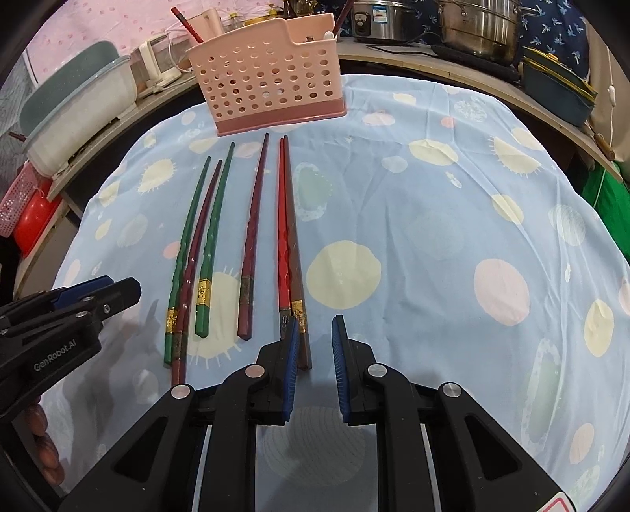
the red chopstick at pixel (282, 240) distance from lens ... 16.7 centimetres
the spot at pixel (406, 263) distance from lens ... 14.5 centimetres
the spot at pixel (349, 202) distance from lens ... 18.1 centimetres
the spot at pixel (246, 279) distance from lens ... 15.2 centimetres
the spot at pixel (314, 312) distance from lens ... 13.9 centimetres
